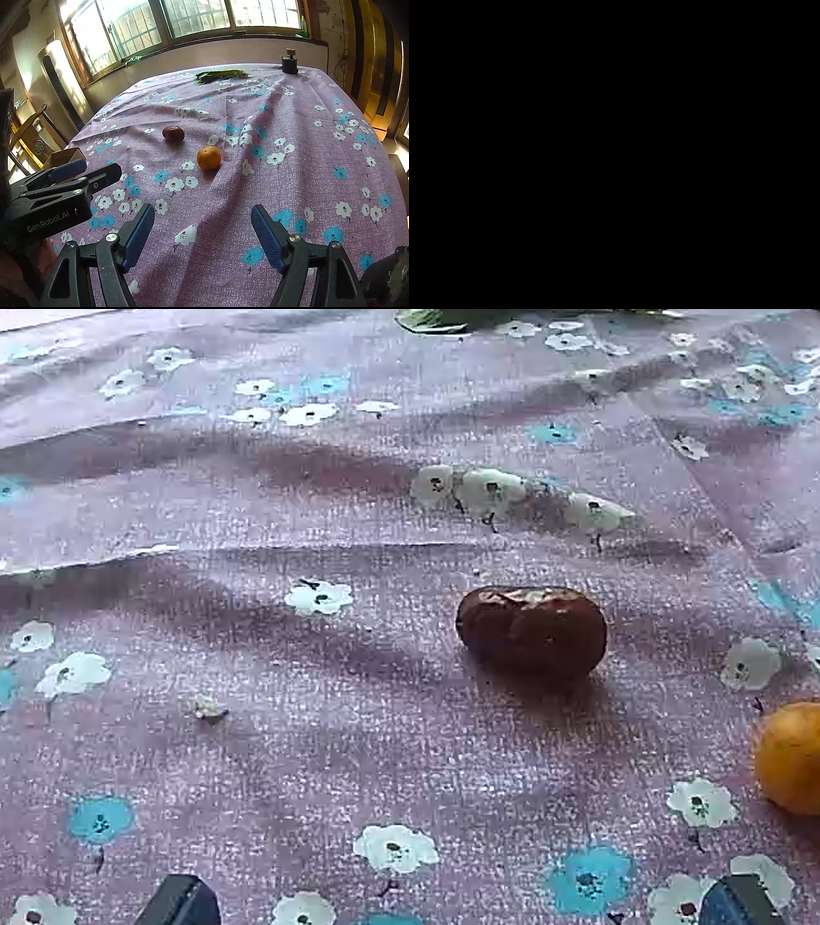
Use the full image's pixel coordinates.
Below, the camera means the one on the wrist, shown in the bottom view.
> So how long's the dark red jujube at x=533, y=631? Round it.
5 cm.
> Not the length, the width: how wide is the dark red jujube at x=533, y=631? Round it.
3 cm.
